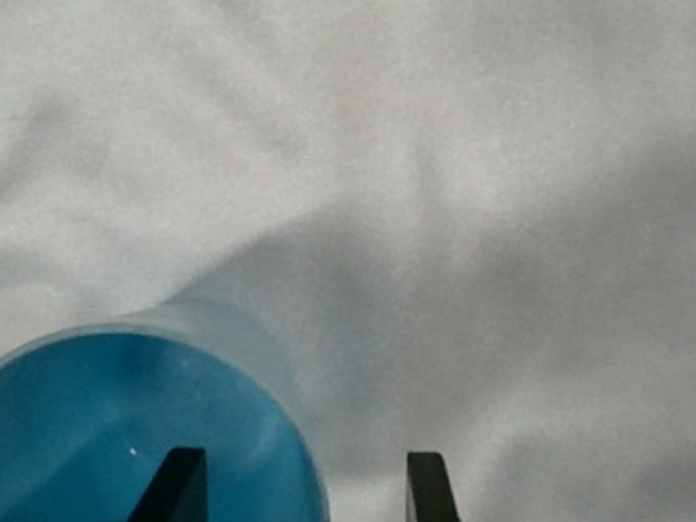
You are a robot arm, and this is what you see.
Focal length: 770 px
[request] What is the depth value of the blue cup located at (109, 505)? Round it.
[reply] 20cm.
[request] What distance separates point (410, 234) from the camera? Round it.
[reply] The depth is 22cm.
[request] what's the real distance point (182, 66) to the blue cup located at (109, 505)
Round it.
[reply] Around 12cm.
[request] So is point (186, 360) further from the camera than 40cm, would you say? (yes/no)
[reply] No.
[request] camera to point (182, 66) distance pls
Round it.
[reply] I'd estimate 21cm.
[request] I need to know if point (544, 184) is closer than 10cm to the camera. (yes/no)
[reply] No.
[request] depth from camera for point (313, 337)
Round it.
[reply] It's 22cm away.
